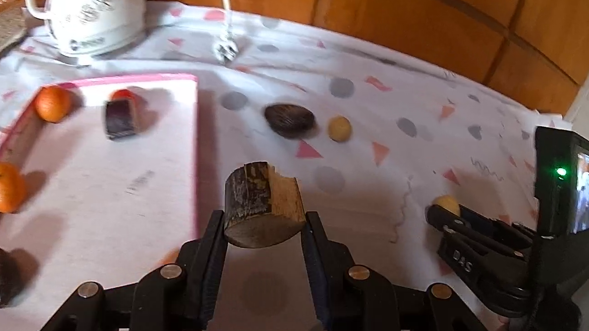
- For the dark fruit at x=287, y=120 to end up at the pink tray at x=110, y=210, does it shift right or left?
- left
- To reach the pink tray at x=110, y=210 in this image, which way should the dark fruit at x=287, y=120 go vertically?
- down
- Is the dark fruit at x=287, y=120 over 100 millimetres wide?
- nope
